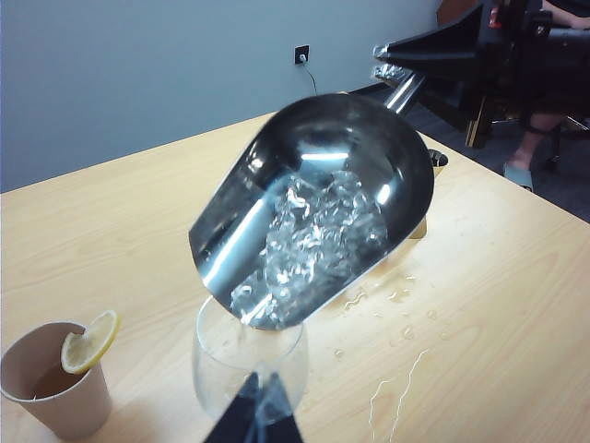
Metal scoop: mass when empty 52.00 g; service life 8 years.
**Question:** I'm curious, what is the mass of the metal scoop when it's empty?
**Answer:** The empty metal scoop has a mass of 52.00 g.

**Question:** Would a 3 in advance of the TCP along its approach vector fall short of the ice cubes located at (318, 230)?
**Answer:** Yes.

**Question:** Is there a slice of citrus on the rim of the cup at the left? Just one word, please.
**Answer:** Yes

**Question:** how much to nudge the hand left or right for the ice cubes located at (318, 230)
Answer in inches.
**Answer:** Right 0.7 in.

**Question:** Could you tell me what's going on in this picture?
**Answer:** A robotic gripper holds a shiny metal scoop full of ice, tilted over a clear glass on a light wooden table. To the left is a paper-style cup of brownish drink with a lemon slice on its rim. Splashes of water lie on the table, and part of a person is visible in the background.

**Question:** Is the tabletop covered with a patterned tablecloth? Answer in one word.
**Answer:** No

